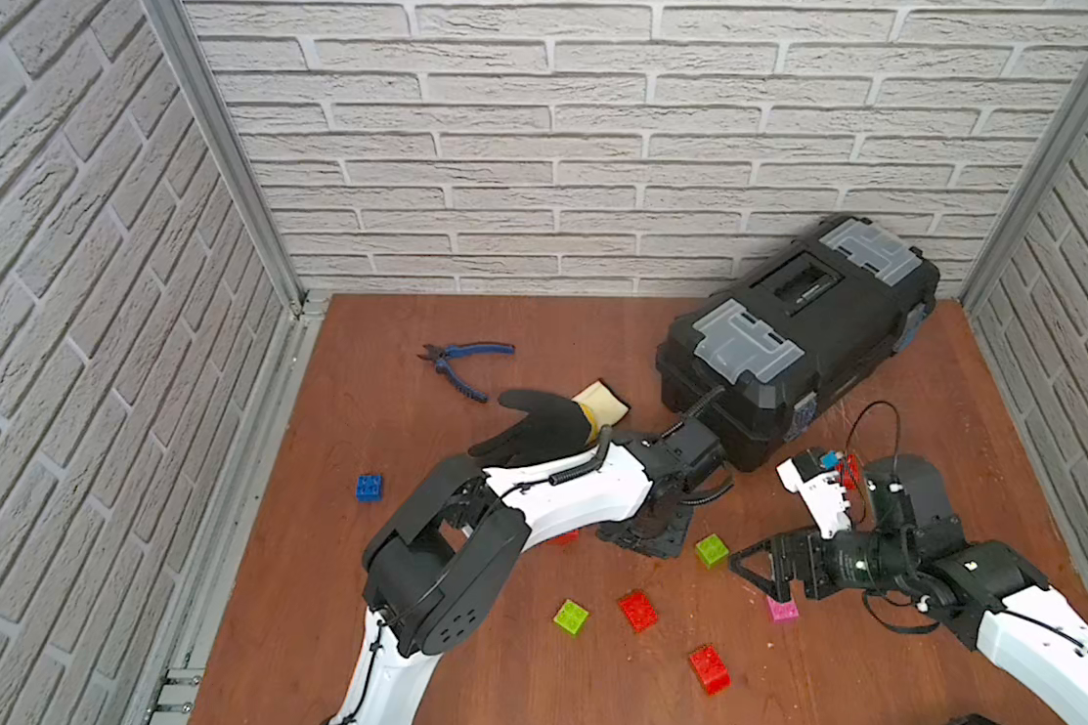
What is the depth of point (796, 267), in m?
1.03
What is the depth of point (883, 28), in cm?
91.6
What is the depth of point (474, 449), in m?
1.03
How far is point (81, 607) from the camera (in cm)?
76.1
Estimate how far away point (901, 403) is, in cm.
110.4
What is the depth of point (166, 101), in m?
0.91
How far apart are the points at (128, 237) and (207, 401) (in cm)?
26.9
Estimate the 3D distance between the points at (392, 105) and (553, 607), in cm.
71.8
